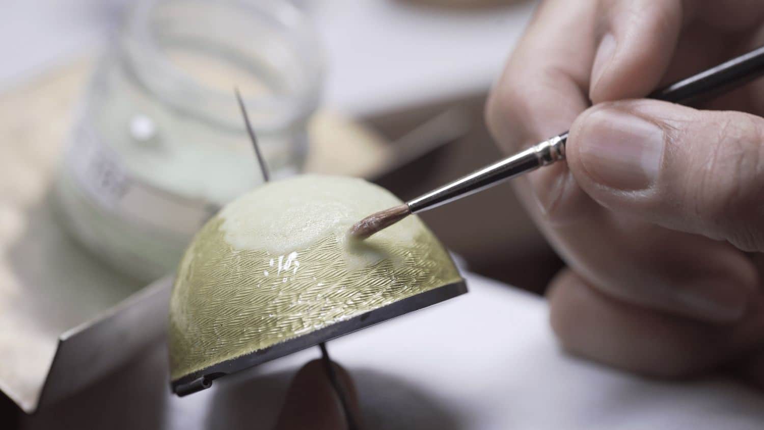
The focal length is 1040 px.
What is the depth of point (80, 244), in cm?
24.5
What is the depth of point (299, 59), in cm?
25.1
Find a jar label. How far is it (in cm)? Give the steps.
Location: (130, 188)
Endpoints: (69, 150), (197, 229)
Size in the image = √((197 - 69)² + (229 - 150)²) = 150 px
True size ≈ 3.2 cm
Distance = focal length · true size / size in the image = 1040 · 3.2 / 150 = 22.2 cm
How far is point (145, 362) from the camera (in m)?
0.212
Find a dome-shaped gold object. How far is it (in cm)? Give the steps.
Location: (295, 276)
Endpoints: (171, 320), (428, 230)
Size in the image = √((428 - 171)² + (320 - 230)²) = 272 px
True size ≈ 4.3 cm
Distance = focal length · true size / size in the image = 1040 · 4.3 / 272 = 16.4 cm
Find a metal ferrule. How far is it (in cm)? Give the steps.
Location: (493, 174)
Endpoints: (409, 209), (567, 137)
Size in the image = √((567 - 409)² + (209 - 137)²) = 174 px
True size ≈ 2.9 cm
Distance = focal length · true size / size in the image = 1040 · 2.9 / 174 = 17.3 cm
